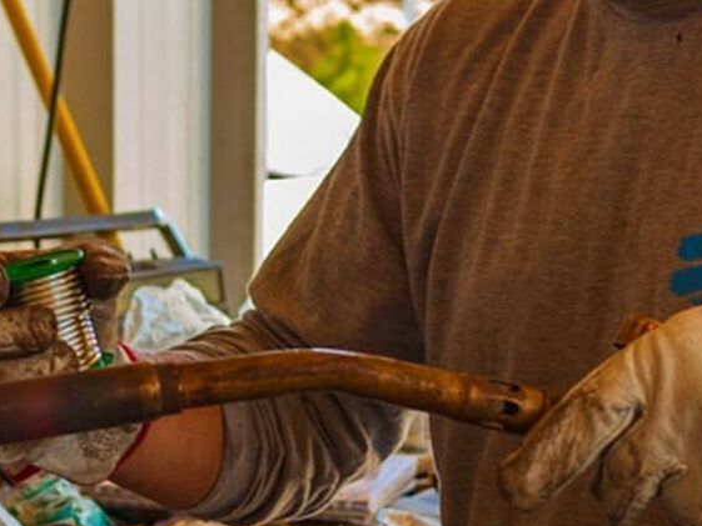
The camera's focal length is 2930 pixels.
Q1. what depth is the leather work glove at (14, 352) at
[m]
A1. 1.392 m

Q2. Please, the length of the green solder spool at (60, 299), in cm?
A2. 6.3 cm

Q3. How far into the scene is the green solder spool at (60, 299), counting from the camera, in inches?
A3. 55.5 in

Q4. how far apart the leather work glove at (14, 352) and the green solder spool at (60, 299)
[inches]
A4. 1.5 in

